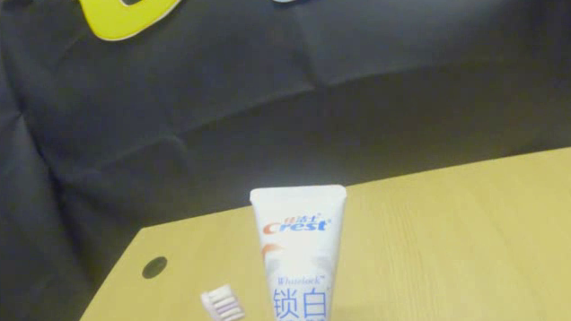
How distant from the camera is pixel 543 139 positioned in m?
0.367

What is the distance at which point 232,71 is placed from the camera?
1.534ft

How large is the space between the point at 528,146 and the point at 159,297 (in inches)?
26.99

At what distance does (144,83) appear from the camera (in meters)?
0.523

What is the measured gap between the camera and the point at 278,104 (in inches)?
18.52

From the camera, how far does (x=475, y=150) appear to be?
0.416 metres

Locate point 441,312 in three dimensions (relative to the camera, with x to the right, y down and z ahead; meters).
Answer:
(0.150, 0.157, 0.207)

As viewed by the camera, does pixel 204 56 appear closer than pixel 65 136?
Yes

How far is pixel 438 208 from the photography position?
0.354 meters

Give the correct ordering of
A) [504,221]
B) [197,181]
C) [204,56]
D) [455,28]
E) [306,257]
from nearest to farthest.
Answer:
[306,257] < [504,221] < [455,28] < [204,56] < [197,181]

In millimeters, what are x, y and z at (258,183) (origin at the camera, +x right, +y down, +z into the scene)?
(-52, 49, 544)

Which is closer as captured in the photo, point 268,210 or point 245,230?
point 268,210

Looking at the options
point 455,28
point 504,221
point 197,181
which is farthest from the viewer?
point 197,181

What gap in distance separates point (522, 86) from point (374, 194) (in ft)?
1.119

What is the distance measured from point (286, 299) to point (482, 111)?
459 mm

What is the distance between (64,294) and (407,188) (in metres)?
1.074

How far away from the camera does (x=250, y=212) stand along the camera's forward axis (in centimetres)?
50.7

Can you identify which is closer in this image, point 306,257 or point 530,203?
point 306,257

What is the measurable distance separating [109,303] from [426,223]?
0.545 meters

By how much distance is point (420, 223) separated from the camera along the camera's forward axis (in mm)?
340

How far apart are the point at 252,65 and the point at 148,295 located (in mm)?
453

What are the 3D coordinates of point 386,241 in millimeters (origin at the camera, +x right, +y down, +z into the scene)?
(128, 113, 333)

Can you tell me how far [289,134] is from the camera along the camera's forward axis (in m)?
0.488
